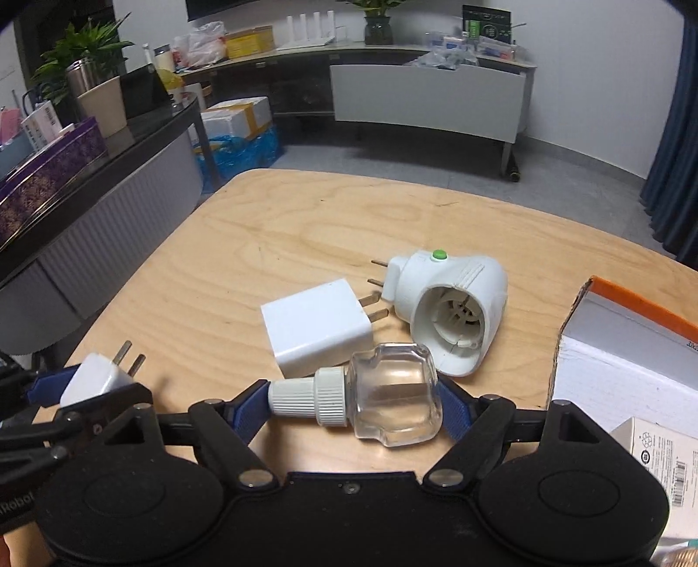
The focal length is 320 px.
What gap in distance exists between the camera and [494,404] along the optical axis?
0.086 meters

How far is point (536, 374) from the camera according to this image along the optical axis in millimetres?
158

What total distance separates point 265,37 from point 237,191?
1.300 meters

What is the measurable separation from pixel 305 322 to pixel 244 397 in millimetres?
59

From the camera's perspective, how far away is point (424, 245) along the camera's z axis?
231mm

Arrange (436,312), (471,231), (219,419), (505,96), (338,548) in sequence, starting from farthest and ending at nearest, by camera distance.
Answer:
(505,96) → (471,231) → (436,312) → (219,419) → (338,548)

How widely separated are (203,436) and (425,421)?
78 mm

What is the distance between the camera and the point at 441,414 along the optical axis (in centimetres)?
11.4

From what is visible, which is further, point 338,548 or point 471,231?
point 471,231

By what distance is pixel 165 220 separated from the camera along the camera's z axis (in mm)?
487

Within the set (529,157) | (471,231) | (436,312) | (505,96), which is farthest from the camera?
(529,157)

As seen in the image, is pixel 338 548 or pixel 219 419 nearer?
pixel 338 548

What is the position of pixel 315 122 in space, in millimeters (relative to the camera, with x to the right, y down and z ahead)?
(-168, -856, 1336)

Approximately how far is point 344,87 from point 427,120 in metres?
0.281

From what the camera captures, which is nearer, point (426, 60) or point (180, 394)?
point (180, 394)

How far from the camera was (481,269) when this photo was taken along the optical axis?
0.465ft

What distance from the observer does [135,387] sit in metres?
0.126

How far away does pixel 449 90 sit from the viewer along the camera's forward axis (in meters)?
0.772

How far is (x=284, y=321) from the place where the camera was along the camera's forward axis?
0.161 m

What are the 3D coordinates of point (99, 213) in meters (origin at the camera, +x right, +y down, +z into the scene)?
(-0.364, -0.135, 0.353)

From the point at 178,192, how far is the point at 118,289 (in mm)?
208

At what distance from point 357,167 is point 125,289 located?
102.0 cm

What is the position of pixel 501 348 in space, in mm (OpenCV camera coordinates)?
(86, 24, 171)
